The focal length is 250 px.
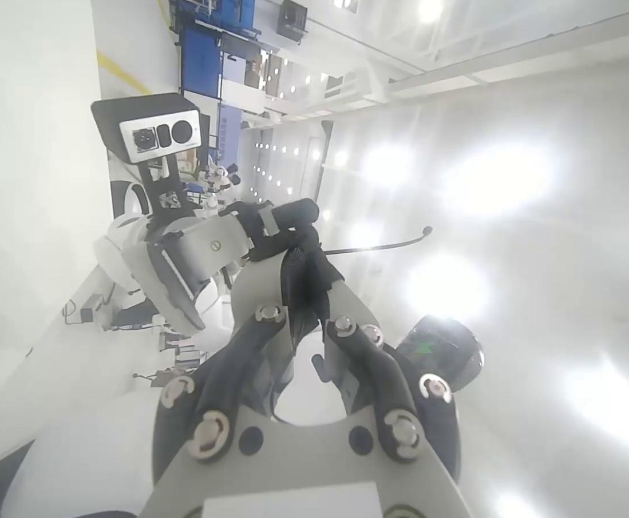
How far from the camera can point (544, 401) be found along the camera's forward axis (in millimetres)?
3523

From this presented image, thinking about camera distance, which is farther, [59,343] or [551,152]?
[551,152]

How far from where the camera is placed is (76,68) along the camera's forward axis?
498 mm

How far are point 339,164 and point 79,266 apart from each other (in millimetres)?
6430

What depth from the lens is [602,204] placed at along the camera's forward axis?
3.098 m

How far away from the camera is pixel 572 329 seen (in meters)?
3.317

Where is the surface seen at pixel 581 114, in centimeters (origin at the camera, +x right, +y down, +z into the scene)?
(336.3, -182.4, 324.4)

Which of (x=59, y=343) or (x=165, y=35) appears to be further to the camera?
(x=165, y=35)

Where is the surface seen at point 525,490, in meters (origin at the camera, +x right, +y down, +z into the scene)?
(2.973, 3.280, 3.638)

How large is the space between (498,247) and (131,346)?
18.053 ft

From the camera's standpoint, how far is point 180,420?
0.067m

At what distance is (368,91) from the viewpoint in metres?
5.074

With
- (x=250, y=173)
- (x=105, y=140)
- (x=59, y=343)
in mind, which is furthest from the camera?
(x=250, y=173)

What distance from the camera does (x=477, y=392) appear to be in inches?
162.99

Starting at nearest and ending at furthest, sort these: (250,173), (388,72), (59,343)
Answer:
(59,343) < (388,72) < (250,173)

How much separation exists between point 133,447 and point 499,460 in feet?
17.739

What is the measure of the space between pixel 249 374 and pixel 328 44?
20.188 feet

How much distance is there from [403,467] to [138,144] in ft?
0.752

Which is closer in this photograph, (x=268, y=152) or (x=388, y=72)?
(x=388, y=72)

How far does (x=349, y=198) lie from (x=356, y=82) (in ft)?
7.766

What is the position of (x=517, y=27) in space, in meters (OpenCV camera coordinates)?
(2.767, -3.166, 3.506)

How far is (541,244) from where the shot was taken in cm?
353.2

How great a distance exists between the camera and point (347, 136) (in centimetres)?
623.2
